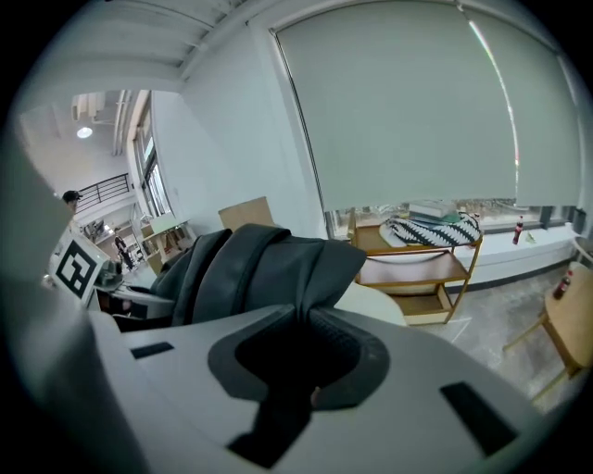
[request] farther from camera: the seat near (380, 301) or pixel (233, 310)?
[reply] The seat near (380, 301).
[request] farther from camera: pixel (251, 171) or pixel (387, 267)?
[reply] Pixel (251, 171).
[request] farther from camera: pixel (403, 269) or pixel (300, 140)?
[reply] Pixel (300, 140).
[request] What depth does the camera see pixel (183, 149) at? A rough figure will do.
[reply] 124 centimeters.
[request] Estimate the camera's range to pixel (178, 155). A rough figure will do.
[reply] 132 centimeters.
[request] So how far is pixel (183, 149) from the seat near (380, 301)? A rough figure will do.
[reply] 235 centimeters.
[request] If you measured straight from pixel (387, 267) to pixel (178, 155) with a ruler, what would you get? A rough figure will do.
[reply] 251 centimeters.
